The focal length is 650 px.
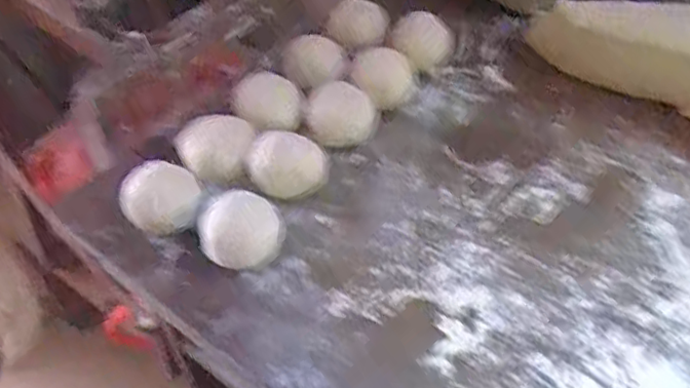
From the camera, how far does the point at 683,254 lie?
16.63 inches

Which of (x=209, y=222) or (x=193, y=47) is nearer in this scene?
(x=209, y=222)

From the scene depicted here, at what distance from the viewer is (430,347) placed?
1.252ft

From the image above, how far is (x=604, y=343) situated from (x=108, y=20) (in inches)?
19.58

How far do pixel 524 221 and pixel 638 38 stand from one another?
174 mm

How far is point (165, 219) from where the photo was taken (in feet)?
1.414

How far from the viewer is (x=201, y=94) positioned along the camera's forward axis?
647 millimetres

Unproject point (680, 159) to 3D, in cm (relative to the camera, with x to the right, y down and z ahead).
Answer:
(24.6, -2.5, 48.1)

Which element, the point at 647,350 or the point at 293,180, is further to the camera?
the point at 293,180

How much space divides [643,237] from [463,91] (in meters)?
0.184

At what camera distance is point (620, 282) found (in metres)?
0.408

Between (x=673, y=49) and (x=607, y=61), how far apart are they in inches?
1.83

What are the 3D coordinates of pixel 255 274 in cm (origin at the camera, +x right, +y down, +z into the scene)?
(-5.9, 5.2, 42.1)

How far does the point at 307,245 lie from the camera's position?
16.98 inches

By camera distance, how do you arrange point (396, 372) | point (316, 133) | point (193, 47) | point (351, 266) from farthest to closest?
point (193, 47) → point (316, 133) → point (351, 266) → point (396, 372)

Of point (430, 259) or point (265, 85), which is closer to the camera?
point (430, 259)

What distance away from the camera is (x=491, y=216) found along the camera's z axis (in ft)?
1.469

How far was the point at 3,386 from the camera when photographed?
1134mm

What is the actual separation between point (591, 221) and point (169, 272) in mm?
286

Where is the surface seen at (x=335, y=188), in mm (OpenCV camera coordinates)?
(-7, -4, 464)

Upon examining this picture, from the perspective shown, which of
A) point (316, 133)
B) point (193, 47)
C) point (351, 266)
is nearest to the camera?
point (351, 266)

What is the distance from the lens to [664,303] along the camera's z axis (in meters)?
0.397

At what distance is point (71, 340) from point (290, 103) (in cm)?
87.8
